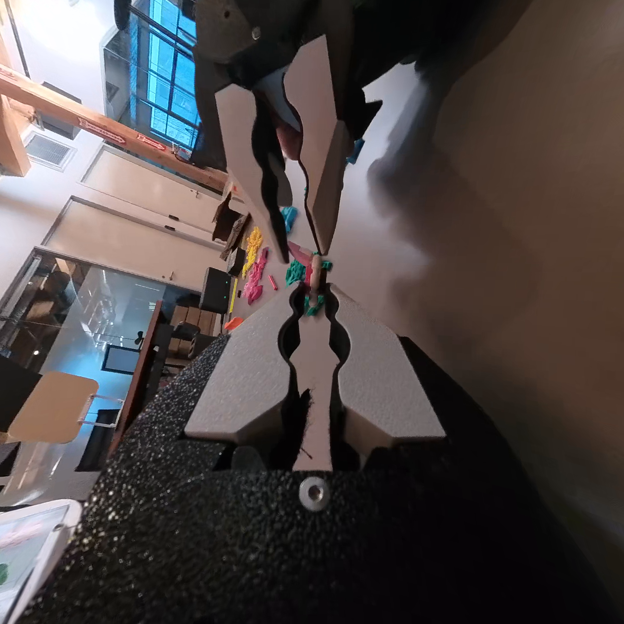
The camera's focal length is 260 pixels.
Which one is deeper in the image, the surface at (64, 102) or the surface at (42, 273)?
The surface at (42, 273)
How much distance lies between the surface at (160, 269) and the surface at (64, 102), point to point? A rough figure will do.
7 feet
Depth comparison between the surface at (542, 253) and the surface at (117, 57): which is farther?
The surface at (117, 57)
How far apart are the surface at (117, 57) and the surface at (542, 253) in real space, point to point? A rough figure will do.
21 feet
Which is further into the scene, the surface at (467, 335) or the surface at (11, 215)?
The surface at (11, 215)
